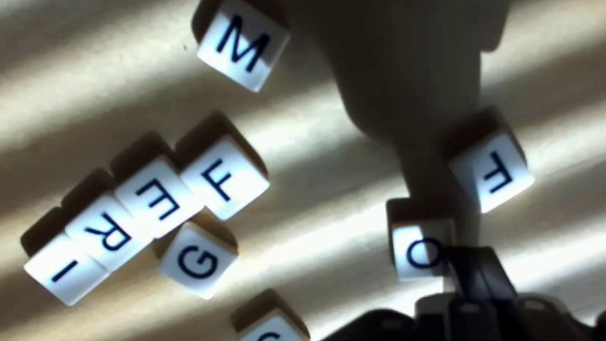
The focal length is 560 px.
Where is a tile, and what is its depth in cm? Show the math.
Position in the image: (242, 45)
Opposite edges: (210, 24), (275, 62)
Size in pixels = √((275 − 210)² + (62 − 24)²) = 75 px
Physical size ≈ 1.9 cm
Distance from the camera = focal length × physical size / size in pixels = 560 × 1.9 / 75 = 14.2 cm
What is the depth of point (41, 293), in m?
0.174
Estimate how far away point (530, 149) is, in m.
0.163
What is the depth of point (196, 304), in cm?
17.8
